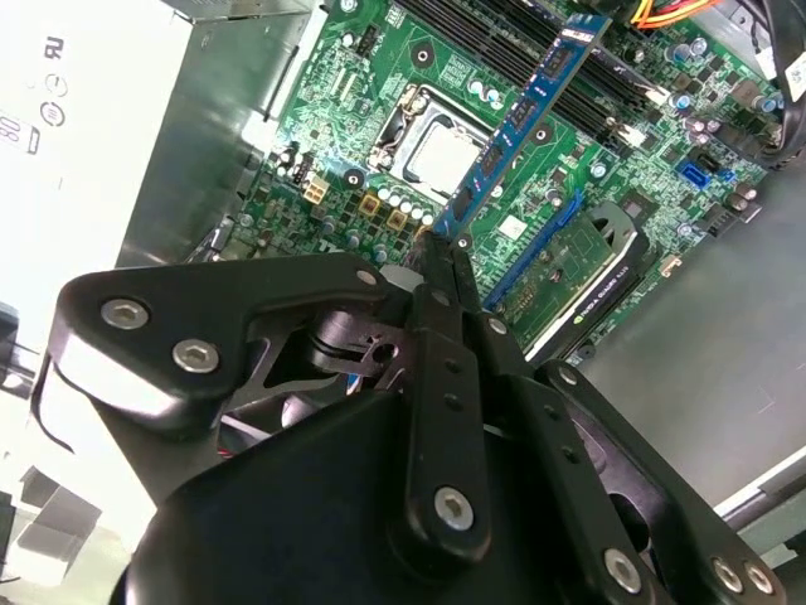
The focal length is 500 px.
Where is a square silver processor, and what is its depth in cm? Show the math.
Pixel: (430, 144)
Edge pixels: (406, 184), (453, 103)
Apparent size = √((453 − 406)² + (184 − 103)²) = 94 px
Physical size ≈ 4.9 cm
Depth = focal length × physical size / apparent size = 500 × 4.9 / 94 = 26.1 cm
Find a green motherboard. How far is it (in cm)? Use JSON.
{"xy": [396, 103], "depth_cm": 26.1}
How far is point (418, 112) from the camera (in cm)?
26.2
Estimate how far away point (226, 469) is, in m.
0.065
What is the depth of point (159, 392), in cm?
6.9
